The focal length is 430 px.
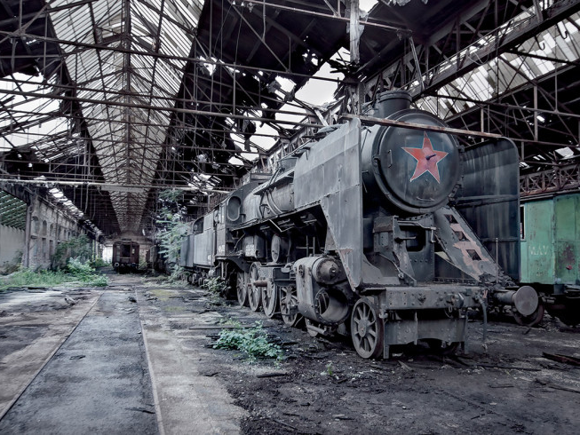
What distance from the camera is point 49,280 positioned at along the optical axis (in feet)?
67.3

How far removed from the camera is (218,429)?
316 cm

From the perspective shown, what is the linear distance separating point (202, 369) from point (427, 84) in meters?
8.37

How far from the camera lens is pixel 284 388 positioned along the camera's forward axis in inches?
166

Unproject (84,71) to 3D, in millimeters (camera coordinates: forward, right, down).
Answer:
(16124, -7705, -5489)

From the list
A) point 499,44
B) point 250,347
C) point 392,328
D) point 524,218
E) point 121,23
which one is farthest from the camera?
point 121,23

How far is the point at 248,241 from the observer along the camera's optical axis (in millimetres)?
10319

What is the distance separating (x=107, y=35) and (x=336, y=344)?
14.3 m

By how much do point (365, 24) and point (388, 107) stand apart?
4.48 meters

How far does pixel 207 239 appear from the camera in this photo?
1478 centimetres

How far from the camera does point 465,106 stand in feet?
50.6

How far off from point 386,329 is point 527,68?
45.8 feet

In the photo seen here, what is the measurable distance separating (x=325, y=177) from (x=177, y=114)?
549 inches

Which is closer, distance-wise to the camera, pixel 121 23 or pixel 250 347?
pixel 250 347

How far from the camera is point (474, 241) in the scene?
5.98m

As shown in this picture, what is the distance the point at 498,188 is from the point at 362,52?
23.9ft

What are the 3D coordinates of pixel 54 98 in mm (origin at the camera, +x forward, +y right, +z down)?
(11416, -6253, -3174)

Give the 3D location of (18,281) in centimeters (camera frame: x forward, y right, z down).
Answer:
(1827, -1154, 274)

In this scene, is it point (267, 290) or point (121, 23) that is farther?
point (121, 23)

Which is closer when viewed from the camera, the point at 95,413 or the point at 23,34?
the point at 95,413

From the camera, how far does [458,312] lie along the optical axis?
5078 mm

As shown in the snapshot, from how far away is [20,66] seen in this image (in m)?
13.1

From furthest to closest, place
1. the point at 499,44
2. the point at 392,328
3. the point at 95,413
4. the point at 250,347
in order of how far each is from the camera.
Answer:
1. the point at 499,44
2. the point at 250,347
3. the point at 392,328
4. the point at 95,413
